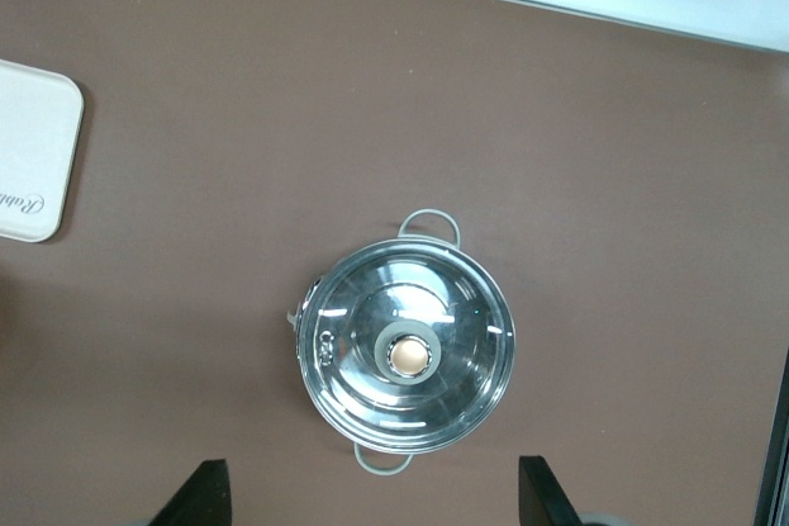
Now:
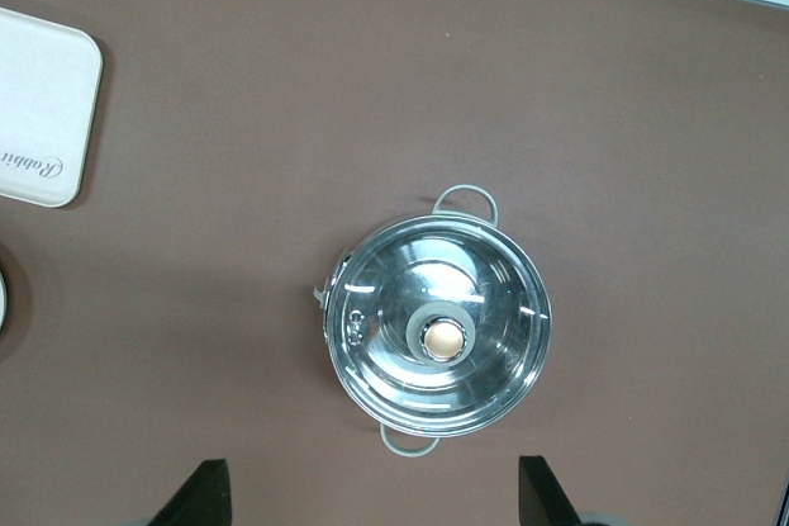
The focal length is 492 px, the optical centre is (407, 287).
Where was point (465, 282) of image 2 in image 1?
[436, 303]
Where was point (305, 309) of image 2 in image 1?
[280, 333]
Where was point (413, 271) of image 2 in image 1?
[384, 294]
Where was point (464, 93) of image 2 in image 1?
[427, 124]
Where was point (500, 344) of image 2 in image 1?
[471, 362]
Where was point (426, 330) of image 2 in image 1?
[392, 347]
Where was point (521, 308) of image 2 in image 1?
[488, 327]
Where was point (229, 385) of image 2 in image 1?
[208, 412]
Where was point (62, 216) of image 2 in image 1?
[43, 250]
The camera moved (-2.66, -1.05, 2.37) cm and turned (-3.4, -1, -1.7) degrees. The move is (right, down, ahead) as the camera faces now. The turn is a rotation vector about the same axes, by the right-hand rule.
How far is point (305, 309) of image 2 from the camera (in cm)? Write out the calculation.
Same point in image 1: (280, 333)
Lens distortion: small
With the camera's turn undone = (280, 333) rotated by (3.4, 1, 1.7) degrees = (289, 300)
Parallax in x = 289 - 305 = -16 px
Pixels from centre = 289 - 407 = -118 px
Depth = (focal length · move right - pixels from centre · move ahead) / parallax = (492 · (-2.66) - (-118) · 2.37) / (-16) = (-1308.72 - (-279.66)) / (-16) = -1029.06 / (-16) = 64.3 cm
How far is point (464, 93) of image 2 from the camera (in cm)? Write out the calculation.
Same point in image 1: (427, 124)
Lens distortion: small
With the camera's turn undone = (427, 124) rotated by (3.4, 1, 1.7) degrees = (442, 92)
Parallax in x = 442 - 464 = -22 px
Pixels from centre = 442 - 407 = 35 px
Depth = (focal length · move right - pixels from centre · move ahead) / parallax = (492 · (-2.66) - 35 · 2.37) / (-22) = (-1308.72 - 82.95) / (-22) = -1391.67 / (-22) = 63.3 cm
